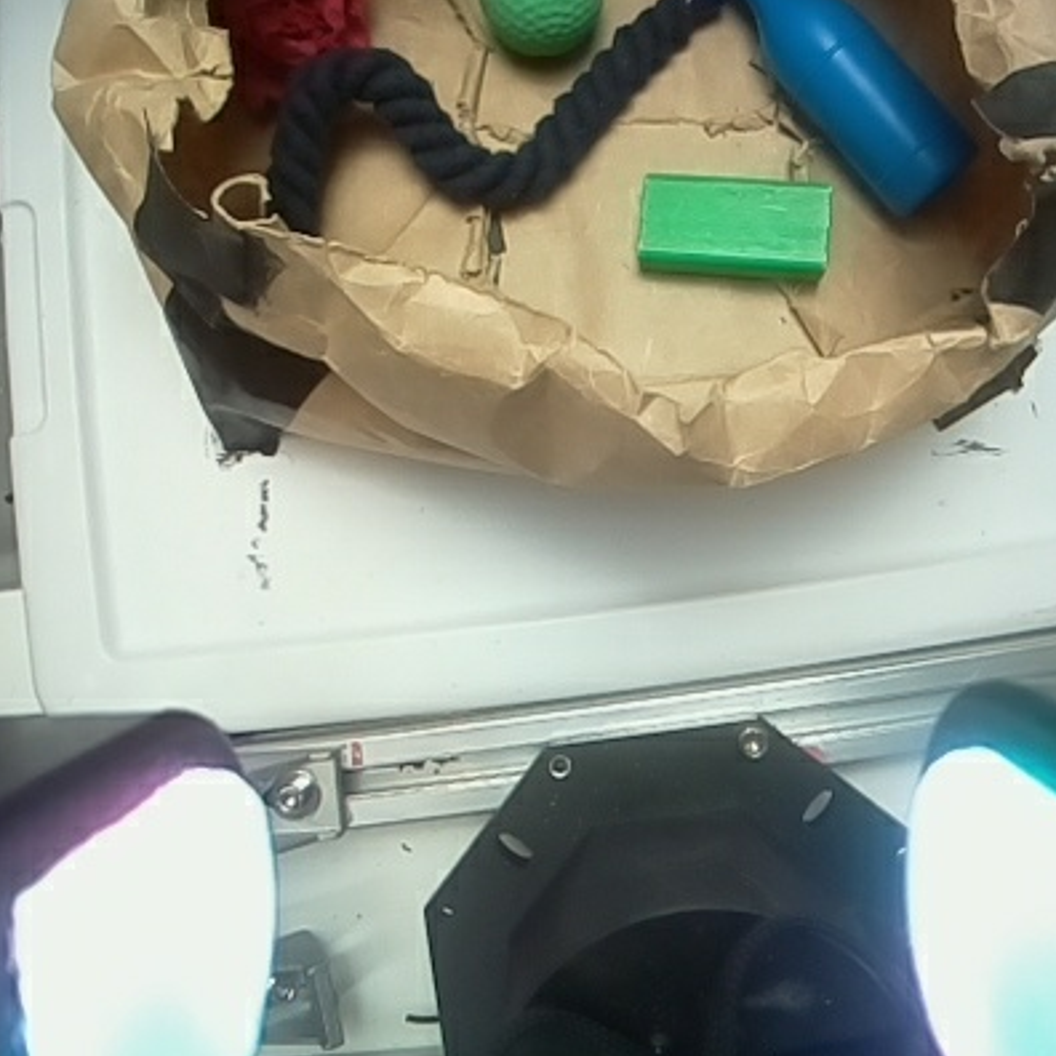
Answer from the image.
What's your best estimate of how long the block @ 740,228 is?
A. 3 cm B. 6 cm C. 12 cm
B. 6 cm
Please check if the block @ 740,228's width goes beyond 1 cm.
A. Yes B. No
A. Yes
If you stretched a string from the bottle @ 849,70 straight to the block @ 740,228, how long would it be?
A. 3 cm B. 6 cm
B. 6 cm
